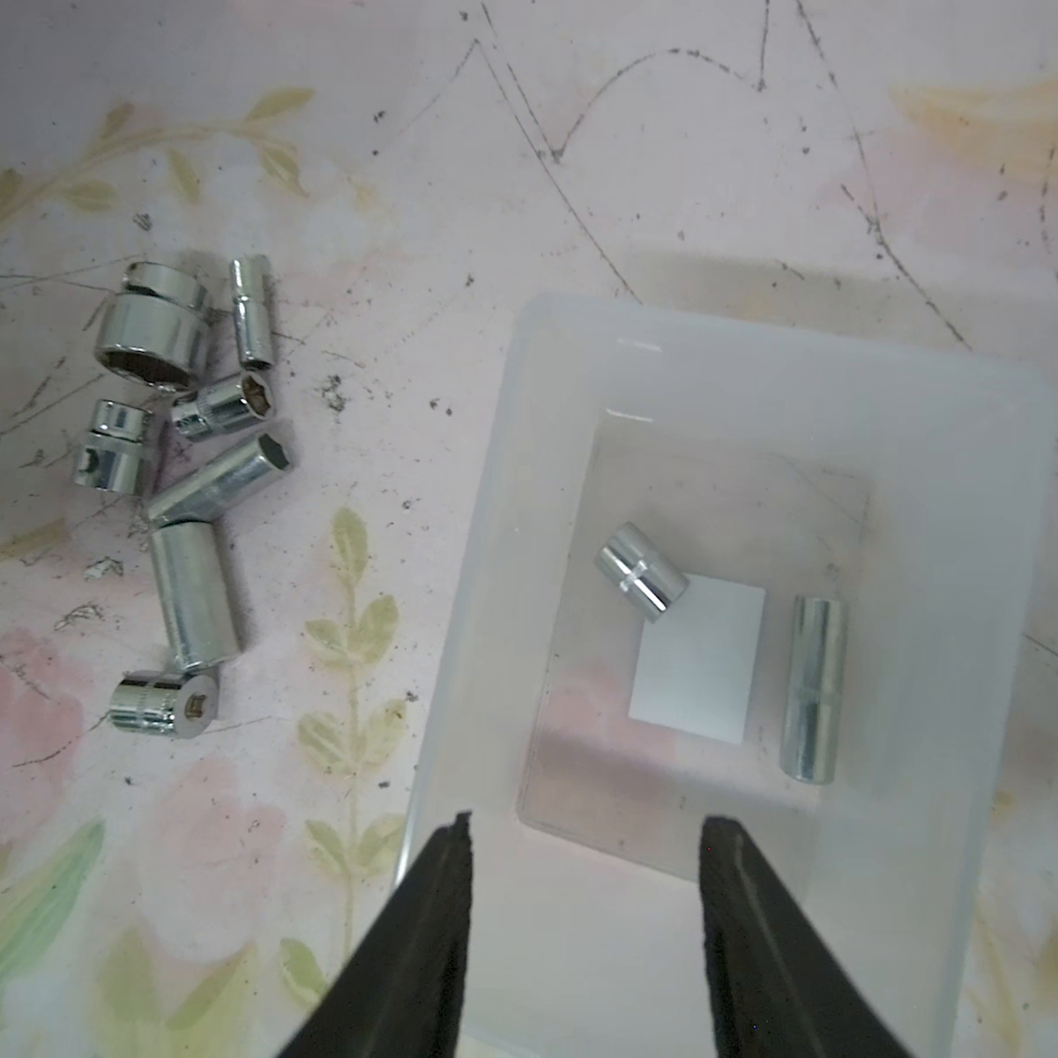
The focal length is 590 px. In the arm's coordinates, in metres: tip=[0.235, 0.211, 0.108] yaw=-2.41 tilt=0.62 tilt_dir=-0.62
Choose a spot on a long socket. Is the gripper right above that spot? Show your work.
Long socket: pixel (812, 689)
Spot straight below the gripper: (628, 734)
Error right in the picture ≈ 0.054 m
Error up in the picture ≈ 0.016 m
Picture right, in the arm's axes = (cos(yaw), sin(yaw)) = (cos(-2.41), sin(-2.41)) = (-0.744, -0.668)
Picture up, in the arm's axes = (-sin(yaw), cos(yaw)) = (0.668, -0.744)
Move = error right × picture right + error up × picture up = 0.054 × (-0.744, -0.668) + 0.016 × (0.668, -0.744) = (-0.029, -0.048) m
Target = tip + move = (0.235, 0.211) + (-0.029, -0.048) = (0.206, 0.163) m
Distance to move = √((-0.029)² + (-0.048)²) = 0.056 m
Lined up (within 0.02 m)? 0.056 ≥ 0.02, so no
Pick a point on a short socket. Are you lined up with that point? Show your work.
Short socket: pixel (642, 572)
Spot straight below the gripper: (628, 734)
Error right in the picture ≈ 0.005 m
Error up in the picture ≈ 0.048 m
Picture right, in the arm's axes = (cos(yaw), sin(yaw)) = (cos(-2.41), sin(-2.41)) = (-0.744, -0.668)
Picture up, in the arm's axes = (-sin(yaw), cos(yaw)) = (0.668, -0.744)
Move = error right × picture right + error up × picture up = 0.005 × (-0.744, -0.668) + 0.048 × (0.668, -0.744) = (0.028, -0.039) m
Target = tip + move = (0.235, 0.211) + (0.028, -0.039) = (0.263, 0.172) m
Distance to move = √(0.028² + (-0.039)²) = 0.048 m
Lined up (within 0.02 m)? 0.048 ≥ 0.02, so no
